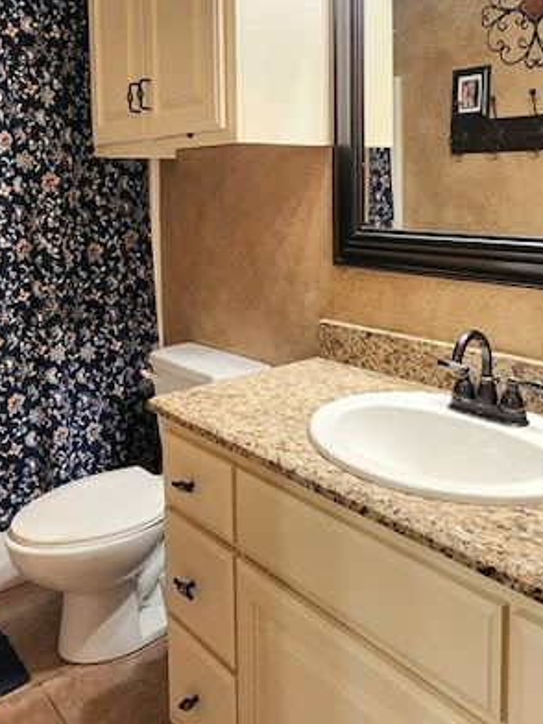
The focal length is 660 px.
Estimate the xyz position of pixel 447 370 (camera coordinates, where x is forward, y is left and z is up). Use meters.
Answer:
(1.44, -0.37, 0.00)

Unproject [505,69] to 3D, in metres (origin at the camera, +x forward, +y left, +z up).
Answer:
(1.26, -0.47, 0.59)

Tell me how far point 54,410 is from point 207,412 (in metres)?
1.09

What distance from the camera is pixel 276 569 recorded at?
122 cm

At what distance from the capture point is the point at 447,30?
4.38ft

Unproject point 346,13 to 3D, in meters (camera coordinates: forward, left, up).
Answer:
(1.47, -0.18, 0.84)

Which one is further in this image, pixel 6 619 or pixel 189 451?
pixel 6 619

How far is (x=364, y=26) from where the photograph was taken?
145cm

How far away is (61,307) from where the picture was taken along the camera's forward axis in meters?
2.20

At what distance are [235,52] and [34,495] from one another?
5.29ft

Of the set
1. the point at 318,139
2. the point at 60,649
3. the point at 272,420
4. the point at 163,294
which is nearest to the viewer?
the point at 272,420

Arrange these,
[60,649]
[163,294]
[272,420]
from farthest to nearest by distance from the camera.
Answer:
1. [163,294]
2. [60,649]
3. [272,420]

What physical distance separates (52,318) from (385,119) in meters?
1.29

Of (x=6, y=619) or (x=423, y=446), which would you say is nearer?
(x=423, y=446)

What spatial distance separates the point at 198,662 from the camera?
1494 mm

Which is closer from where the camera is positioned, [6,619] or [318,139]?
[318,139]

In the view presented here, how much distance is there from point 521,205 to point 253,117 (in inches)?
23.8

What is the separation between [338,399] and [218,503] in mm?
319

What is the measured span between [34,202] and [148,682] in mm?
1422

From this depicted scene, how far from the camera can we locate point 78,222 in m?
2.17

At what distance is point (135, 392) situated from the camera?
244 centimetres

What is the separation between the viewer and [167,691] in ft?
6.17
